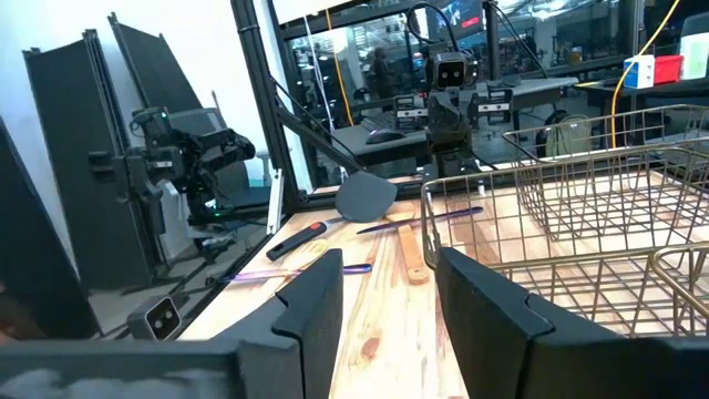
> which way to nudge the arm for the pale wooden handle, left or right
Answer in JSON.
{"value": "right"}
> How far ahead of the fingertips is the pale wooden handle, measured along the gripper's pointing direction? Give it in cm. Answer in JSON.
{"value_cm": 31}
